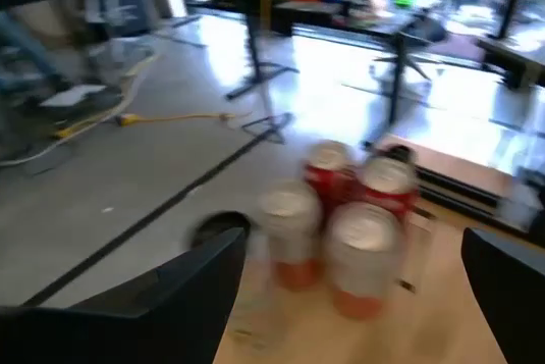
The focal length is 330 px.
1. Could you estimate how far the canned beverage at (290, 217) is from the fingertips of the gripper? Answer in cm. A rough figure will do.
Approx. 21 cm.
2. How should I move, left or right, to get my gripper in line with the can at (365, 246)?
Right.
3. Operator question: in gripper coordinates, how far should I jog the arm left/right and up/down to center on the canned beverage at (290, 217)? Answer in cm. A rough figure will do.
Left 4 cm, down 8 cm.
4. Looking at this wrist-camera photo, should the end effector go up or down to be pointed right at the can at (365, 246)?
Down.
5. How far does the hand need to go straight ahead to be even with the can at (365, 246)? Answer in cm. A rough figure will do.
Approx. 15 cm.
